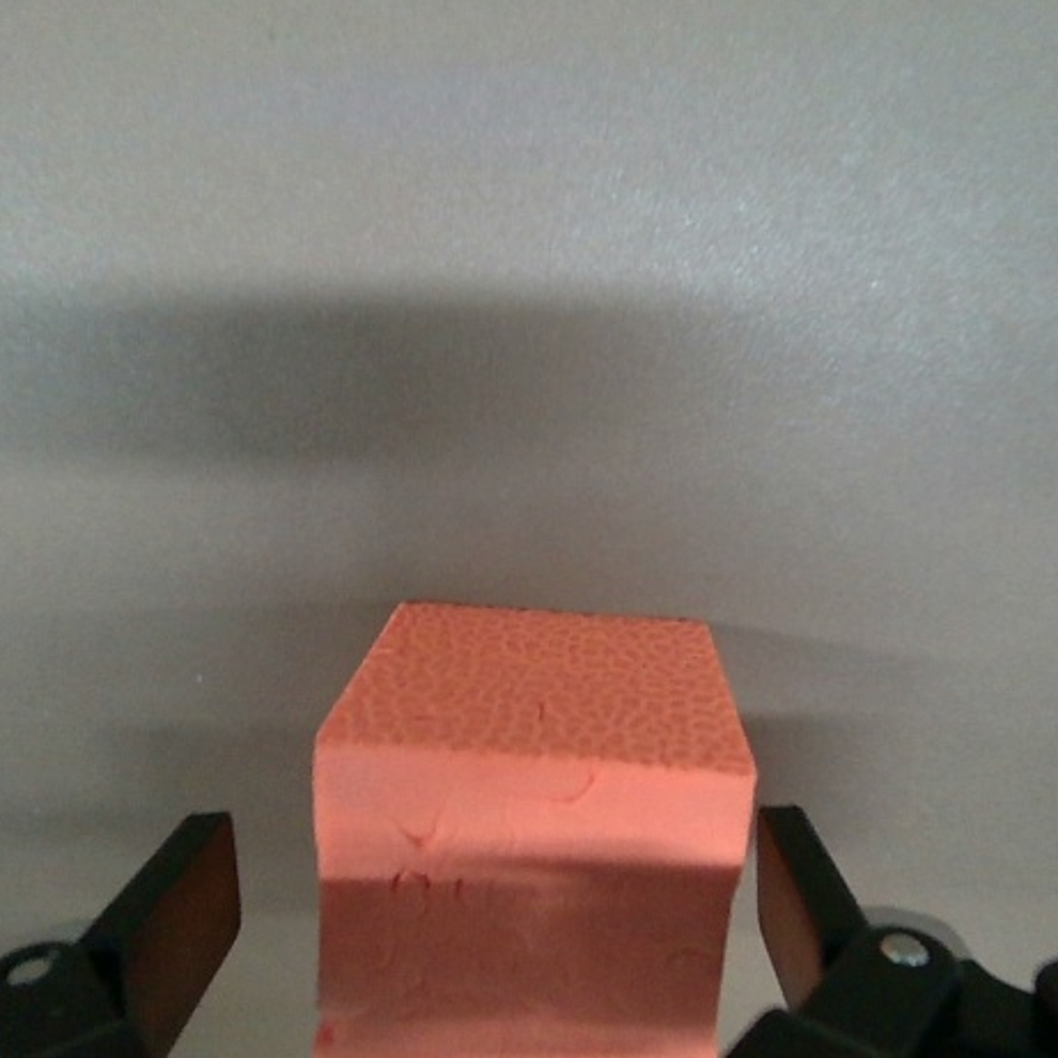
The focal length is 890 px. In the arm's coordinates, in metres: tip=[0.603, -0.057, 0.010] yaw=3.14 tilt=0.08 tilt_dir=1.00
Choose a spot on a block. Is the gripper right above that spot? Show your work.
Block: pixel (535, 776)
Going straight down, the gripper lands at: (500, 834)
Gap right in the image ~ 0.009 m
Gap up in the image ~ 0.032 m
Image right, in the arm's axes = (cos(yaw), sin(yaw)) = (cos(3.14), sin(3.14)) = (-1.000, 0.002)
Image up, in the arm's axes = (-sin(yaw), cos(yaw)) = (-0.002, -1.000)
Move = gap right * image right + gap up * image up = 0.009 * (-1.000, 0.002) + 0.032 * (-0.002, -1.000) = (-0.009, -0.032) m
Target = tip + move = (0.603, -0.057) + (-0.009, -0.032) = (0.594, -0.089) m
Distance to move = sqrt((-0.009)**2 + (-0.032)**2) = 0.033 m
Lined up (within 0.02 m)? 0.033 >= 0.02, so no
